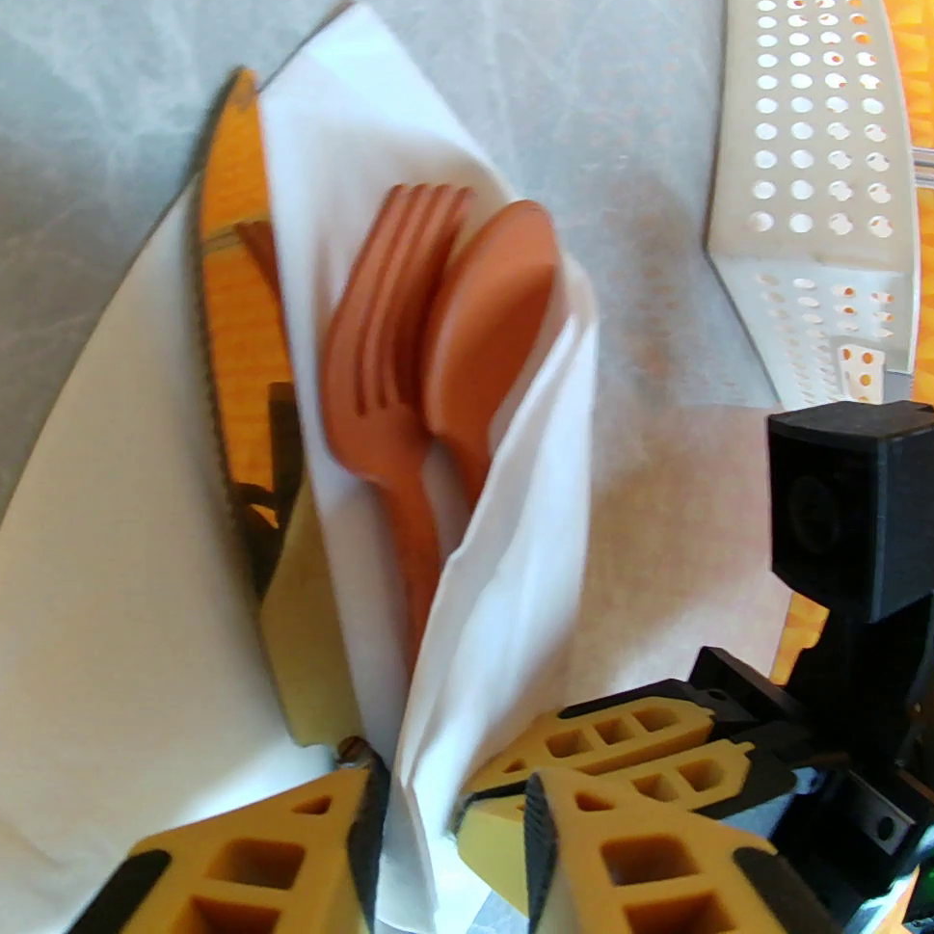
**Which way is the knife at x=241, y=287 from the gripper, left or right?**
left

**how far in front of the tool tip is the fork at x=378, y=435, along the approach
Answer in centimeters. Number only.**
3

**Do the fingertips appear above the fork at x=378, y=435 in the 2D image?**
No.

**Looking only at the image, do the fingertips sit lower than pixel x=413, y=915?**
No.

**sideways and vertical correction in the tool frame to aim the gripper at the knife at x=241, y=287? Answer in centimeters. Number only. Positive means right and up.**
(-2, 7)

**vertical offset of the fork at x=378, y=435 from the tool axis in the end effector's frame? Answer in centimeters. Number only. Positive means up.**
4

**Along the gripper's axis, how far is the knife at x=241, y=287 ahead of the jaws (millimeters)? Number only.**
24

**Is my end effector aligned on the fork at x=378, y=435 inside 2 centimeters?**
No.

